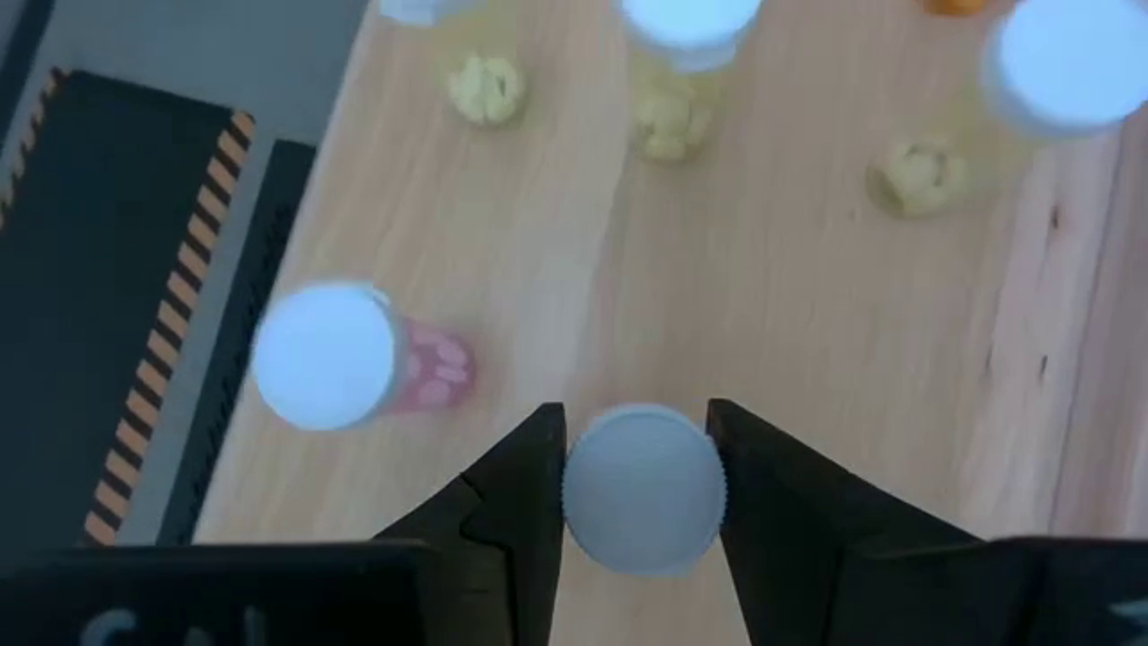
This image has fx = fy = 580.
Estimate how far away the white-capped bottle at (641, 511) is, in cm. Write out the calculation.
Physical span ≈ 2.7 cm
Endpoints: (631, 573), (659, 407)
Span in pixels = √((659 - 631)² + (573 - 407)²) = 168 px
Distance = focal length × physical span / span in pixels = 580 × 2.7 / 168 = 9.3 cm
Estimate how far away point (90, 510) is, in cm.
118.2
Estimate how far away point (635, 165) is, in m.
0.164
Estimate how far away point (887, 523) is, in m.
0.062
